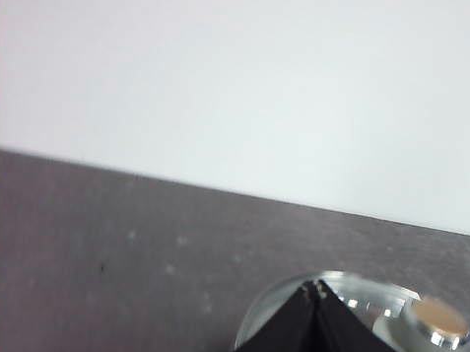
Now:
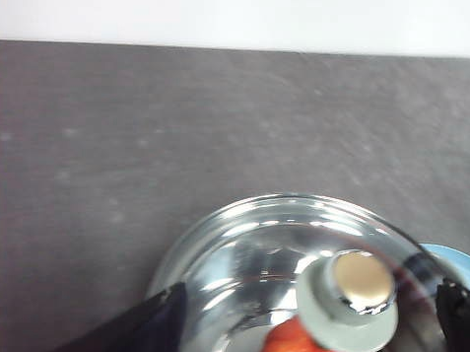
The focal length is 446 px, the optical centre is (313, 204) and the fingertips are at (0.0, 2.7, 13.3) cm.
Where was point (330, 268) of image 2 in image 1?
[410, 306]
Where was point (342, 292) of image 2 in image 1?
[421, 323]
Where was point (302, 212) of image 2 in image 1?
[379, 297]
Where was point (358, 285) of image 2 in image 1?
[436, 321]
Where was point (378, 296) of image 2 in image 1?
[454, 333]
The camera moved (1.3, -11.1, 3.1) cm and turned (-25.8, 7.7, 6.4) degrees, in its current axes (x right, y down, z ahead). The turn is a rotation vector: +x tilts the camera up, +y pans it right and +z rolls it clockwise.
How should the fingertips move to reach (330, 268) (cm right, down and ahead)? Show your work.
In image 1: (410, 306)
Lens distortion: small
Without the rotation = (410, 306) rotated by (25.8, -7.7, -6.4) degrees = (347, 94)
Disparity in y = 94 - 268 = -174 px
Pixels from centre = 94 - 204 = -110 px
Depth = (focal length * move down - pixels from centre * move ahead) / disparity = (446 * (-11.1) - (-110) * 3.1) / (-174) = (-4950.6 - (-341)) / (-174) = -4609.6 / (-174) = 26.5 cm
Right of the camera = (x - centre x) * depth / focal length = (330 - 313) * 26.5 / 446 = 1.0 cm
Down from the camera = (y - centre y) * depth / focal length = (268 - 204) * 26.5 / 446 = 3.8 cm
Offset = (right, down, depth) - fingertips = (1.0, 3.8, 26.5) - (0.0, 2.7, 13.3) = (1.0, 1.1, 13.2) cm
Between the fingers? no
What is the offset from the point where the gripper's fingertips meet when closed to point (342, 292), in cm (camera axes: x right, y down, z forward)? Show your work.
In image 1: (421, 323)
Lens distortion: small
Without the rotation = (421, 323) rotated by (25.8, -7.7, -6.4) degrees = (358, 109)
Disparity in y = 109 - 292 = -183 px
Pixels from centre = 109 - 204 = -95 px
Depth = (focal length * move down - pixels from centre * move ahead) / disparity = (446 * (-11.1) - (-95) * 3.1) / (-183) = (-4950.6 - (-294.5)) / (-183) = -4656.1 / (-183) = 25.4 cm
Right of the camera = (x - centre x) * depth / focal length = (342 - 313) * 25.4 / 446 = 1.7 cm
Down from the camera = (y - centre y) * depth / focal length = (292 - 204) * 25.4 / 446 = 5.0 cm
Offset = (right, down, depth) - fingertips = (1.7, 5.0, 25.4) - (0.0, 2.7, 13.3) = (1.7, 2.3, 12.1) cm
Between the fingers? no
